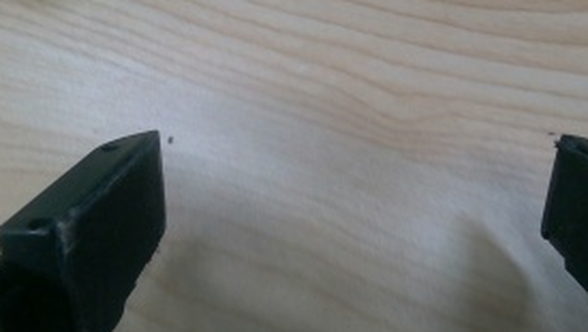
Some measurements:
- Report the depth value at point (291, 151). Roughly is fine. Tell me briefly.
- Maybe 120mm.
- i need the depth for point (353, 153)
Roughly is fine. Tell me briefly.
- 120mm from the camera.
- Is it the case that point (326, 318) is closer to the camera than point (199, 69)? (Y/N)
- Y
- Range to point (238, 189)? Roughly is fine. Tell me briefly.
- Point (238, 189) sits about 115mm away.
